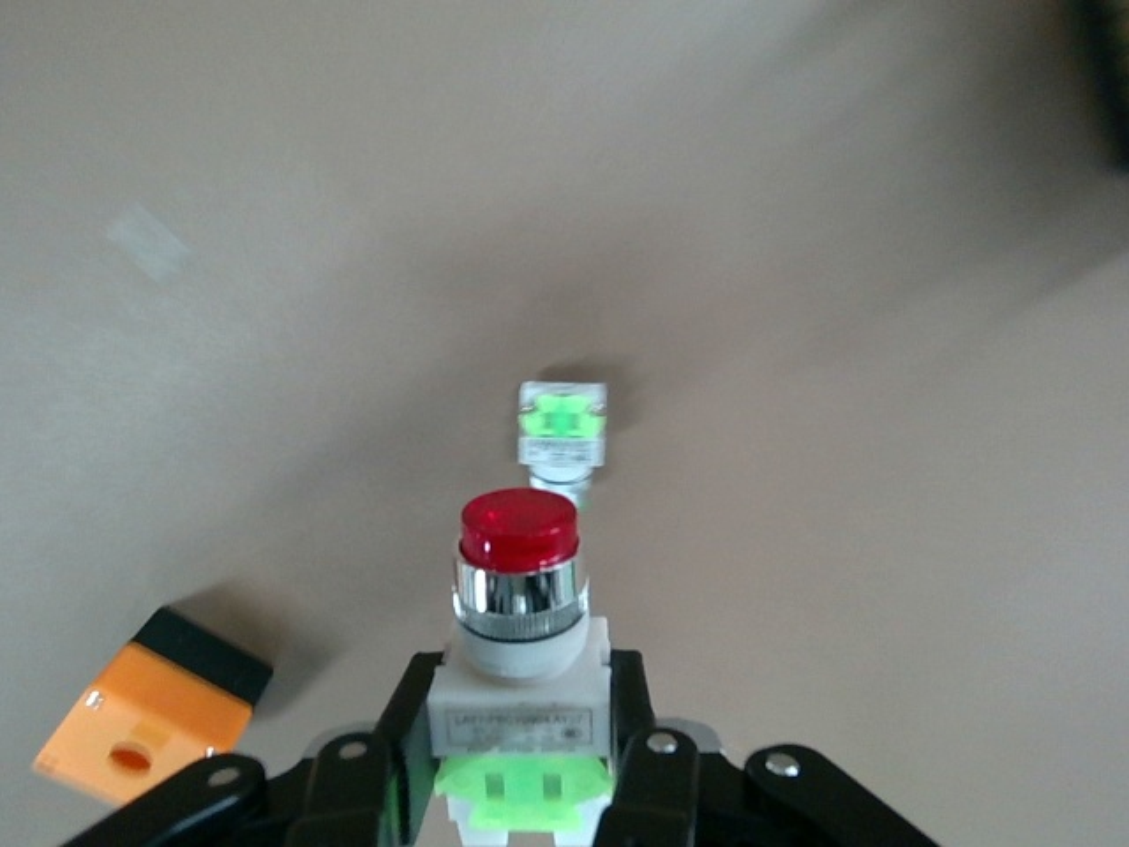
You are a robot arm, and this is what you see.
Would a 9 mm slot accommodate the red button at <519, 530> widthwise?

nope

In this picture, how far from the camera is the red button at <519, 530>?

132 mm

